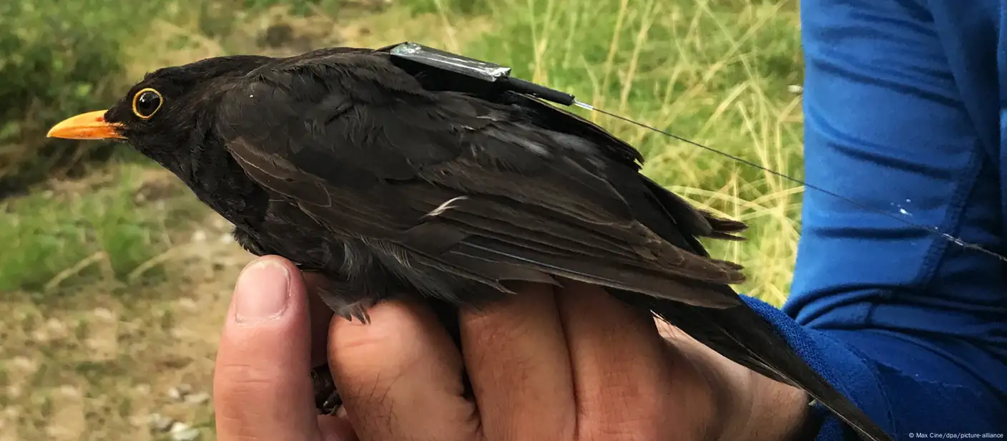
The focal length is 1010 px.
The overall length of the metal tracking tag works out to 1.1 inches.
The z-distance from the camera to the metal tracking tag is 9.3 inches.
